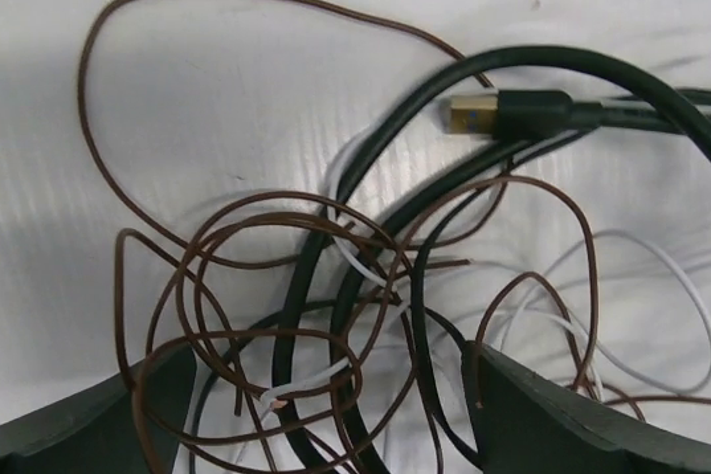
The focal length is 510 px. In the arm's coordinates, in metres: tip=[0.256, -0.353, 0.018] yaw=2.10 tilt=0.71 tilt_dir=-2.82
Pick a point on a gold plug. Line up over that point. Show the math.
Gold plug: pixel (474, 113)
Going straight down, the gripper lands at: (304, 356)
Gap right in the picture ~ 0.046 m
Gap up in the picture ~ 0.068 m
Picture right, in the arm's axes = (cos(yaw), sin(yaw)) = (cos(2.10), sin(2.10)) = (-0.505, 0.863)
Picture up, in the arm's axes = (-sin(yaw), cos(yaw)) = (-0.863, -0.505)
Move = gap right * picture right + gap up * picture up = 0.046 * (-0.505, 0.863) + 0.068 * (-0.863, -0.505) = (-0.082, 0.005) m
New position = tip + move = (0.256, -0.353) + (-0.082, 0.005) = (0.174, -0.348) m
Length of the move = sqrt((-0.082)**2 + 0.005**2) = 0.082 m
Already lined up (within 0.02 m)? 0.082 >= 0.02, so no
